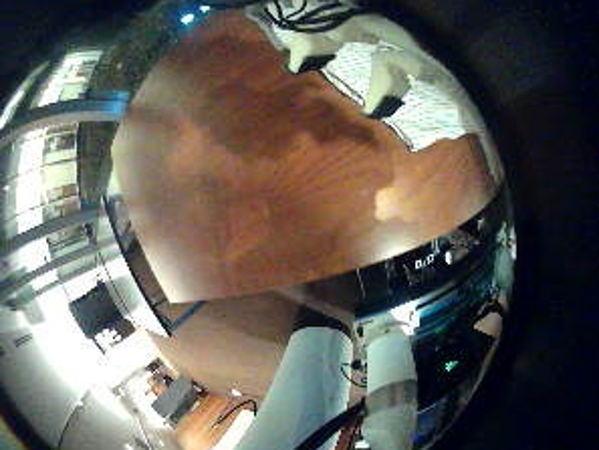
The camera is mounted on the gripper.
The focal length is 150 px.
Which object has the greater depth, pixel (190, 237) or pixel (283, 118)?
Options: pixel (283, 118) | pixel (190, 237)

pixel (190, 237)

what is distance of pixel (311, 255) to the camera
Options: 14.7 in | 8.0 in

8.0 in

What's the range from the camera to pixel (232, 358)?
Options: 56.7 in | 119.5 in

56.7 in

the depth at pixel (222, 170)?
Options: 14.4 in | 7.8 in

7.8 in

